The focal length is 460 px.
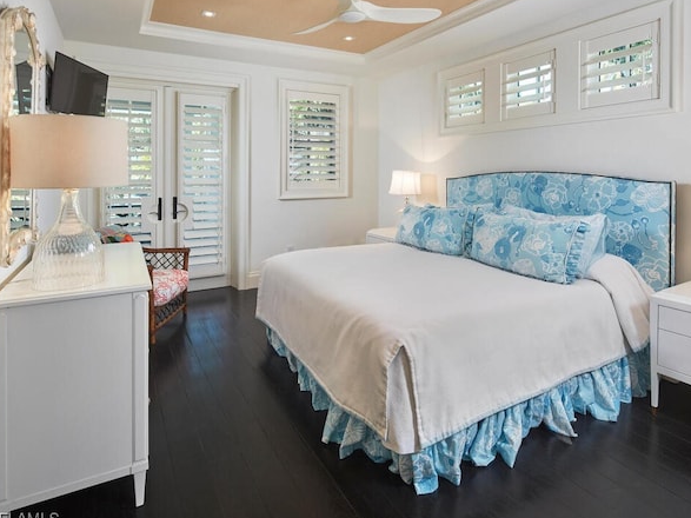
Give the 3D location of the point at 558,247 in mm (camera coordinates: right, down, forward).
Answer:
(1200, -63, 2615)

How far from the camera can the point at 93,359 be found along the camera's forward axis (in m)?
1.70

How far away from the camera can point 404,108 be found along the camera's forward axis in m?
5.19

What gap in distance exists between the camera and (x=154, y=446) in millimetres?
2190

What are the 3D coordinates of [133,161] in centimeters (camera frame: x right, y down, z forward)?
(-210, -96, 460)

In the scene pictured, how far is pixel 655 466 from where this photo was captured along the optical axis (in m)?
2.03

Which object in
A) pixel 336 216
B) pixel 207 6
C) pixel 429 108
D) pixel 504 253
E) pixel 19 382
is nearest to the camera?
pixel 19 382

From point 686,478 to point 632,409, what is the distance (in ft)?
2.02

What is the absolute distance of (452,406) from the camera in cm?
190

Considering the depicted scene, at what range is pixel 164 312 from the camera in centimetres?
405

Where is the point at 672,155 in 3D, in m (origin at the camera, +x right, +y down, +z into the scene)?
(2.00, -0.63, 2.84)

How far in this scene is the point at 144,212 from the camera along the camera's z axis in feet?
15.4

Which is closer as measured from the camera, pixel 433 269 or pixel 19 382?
pixel 19 382

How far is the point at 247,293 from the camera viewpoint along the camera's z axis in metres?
4.99

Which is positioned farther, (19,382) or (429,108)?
(429,108)

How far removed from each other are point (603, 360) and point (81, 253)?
2.53 meters

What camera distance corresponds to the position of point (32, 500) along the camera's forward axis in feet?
5.35

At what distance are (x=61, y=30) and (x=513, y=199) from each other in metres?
3.93

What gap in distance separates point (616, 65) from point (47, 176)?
3.37m

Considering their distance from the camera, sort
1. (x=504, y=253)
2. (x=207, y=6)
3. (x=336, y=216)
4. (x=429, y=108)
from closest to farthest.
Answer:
(x=504, y=253)
(x=207, y=6)
(x=429, y=108)
(x=336, y=216)

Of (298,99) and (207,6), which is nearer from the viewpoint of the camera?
(207,6)

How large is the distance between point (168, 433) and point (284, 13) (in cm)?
320

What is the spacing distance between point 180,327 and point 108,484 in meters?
2.03
